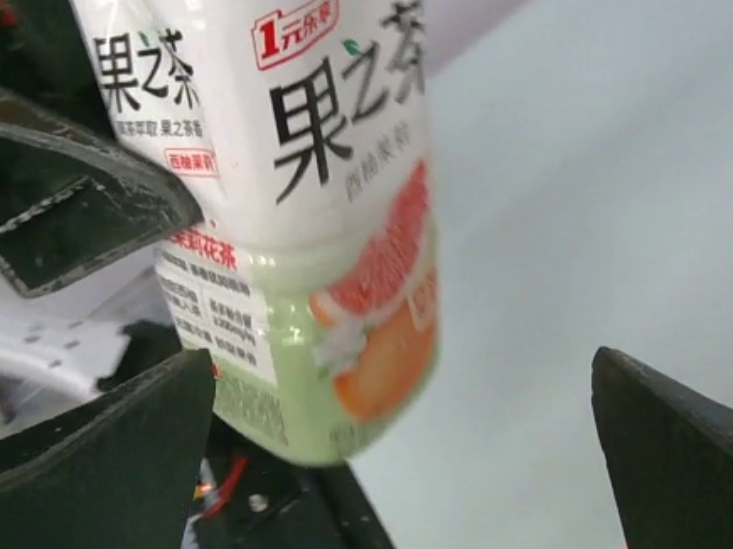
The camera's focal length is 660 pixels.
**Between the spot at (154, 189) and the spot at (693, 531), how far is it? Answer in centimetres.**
Around 15.0 cm

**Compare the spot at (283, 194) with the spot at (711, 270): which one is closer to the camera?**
The spot at (283, 194)

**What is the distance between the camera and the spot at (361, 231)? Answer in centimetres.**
Around 18.8 cm

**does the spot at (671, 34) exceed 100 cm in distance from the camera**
No

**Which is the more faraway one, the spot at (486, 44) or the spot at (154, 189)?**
The spot at (486, 44)

